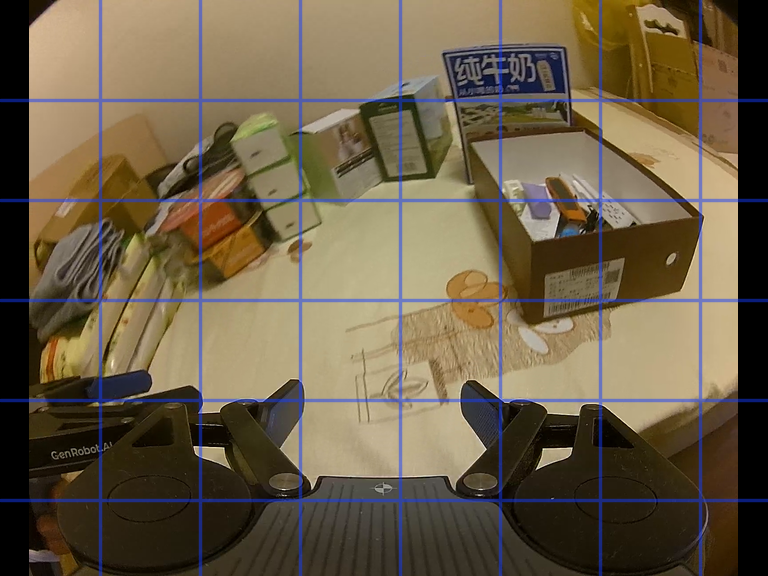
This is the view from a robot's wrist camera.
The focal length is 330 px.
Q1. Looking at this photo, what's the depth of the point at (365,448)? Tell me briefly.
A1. Approximately 31.8 centimeters.

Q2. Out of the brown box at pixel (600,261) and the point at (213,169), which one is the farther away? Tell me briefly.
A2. The point at (213,169) lies farther out.

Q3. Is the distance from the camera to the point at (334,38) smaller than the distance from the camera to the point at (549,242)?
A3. No

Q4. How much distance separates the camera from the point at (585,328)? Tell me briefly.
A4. The depth is 33.4 centimeters.

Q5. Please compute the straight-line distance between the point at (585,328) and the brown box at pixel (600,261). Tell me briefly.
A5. Looks like 8.5 centimeters.

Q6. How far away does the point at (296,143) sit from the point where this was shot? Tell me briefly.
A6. 66.9 centimeters from the camera.

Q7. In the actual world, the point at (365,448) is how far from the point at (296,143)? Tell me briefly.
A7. Looks like 64.7 centimeters.

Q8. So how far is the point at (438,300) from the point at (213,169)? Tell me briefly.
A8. About 93.7 centimeters.

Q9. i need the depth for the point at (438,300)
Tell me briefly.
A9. Roughly 43.8 centimeters from the viewpoint.

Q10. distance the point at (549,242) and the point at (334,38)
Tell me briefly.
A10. My estimate is 124.1 centimeters.

